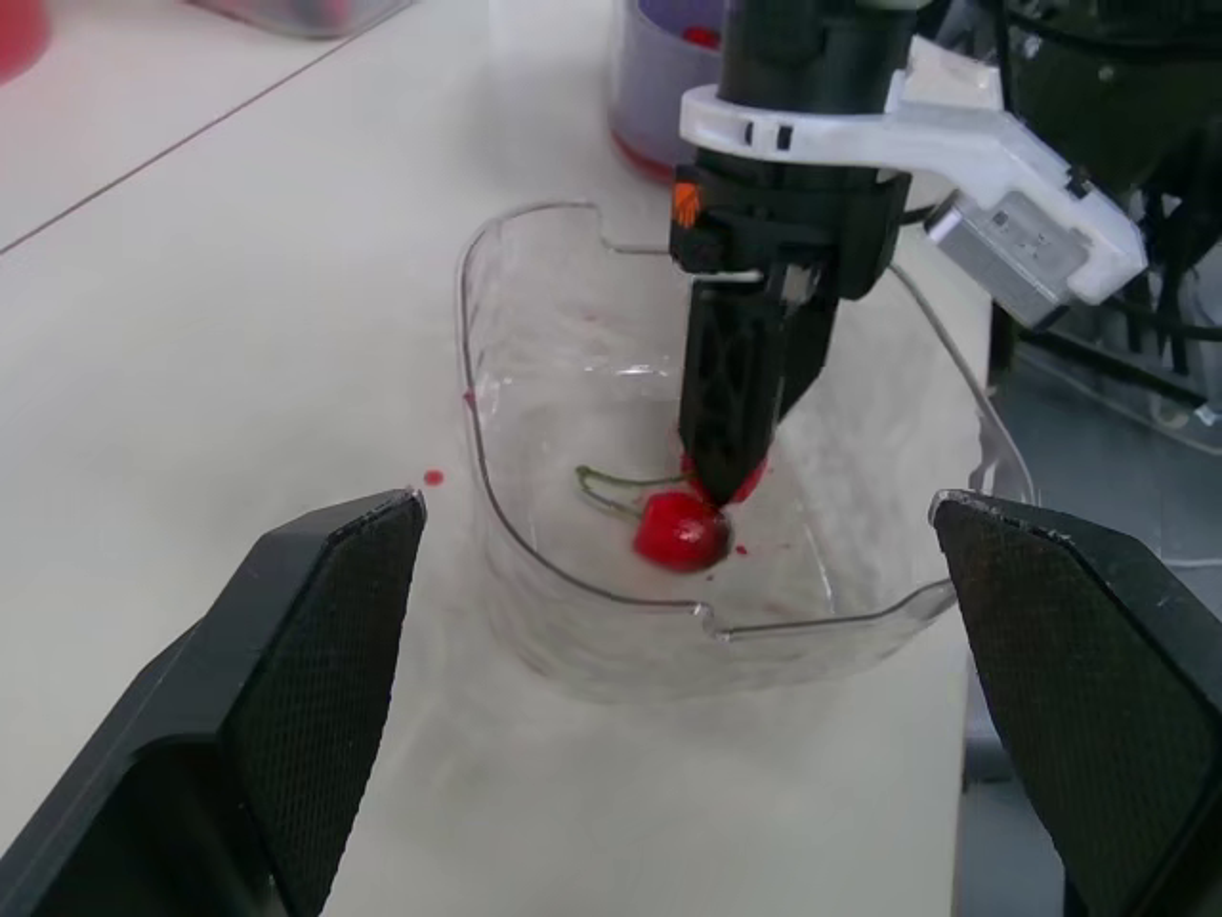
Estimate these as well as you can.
camera range to the cherry at pixel column 684, row 535 (centimetres) = 24.6
grip width for the cherry at pixel column 684, row 535 (centimetres) = 3.1
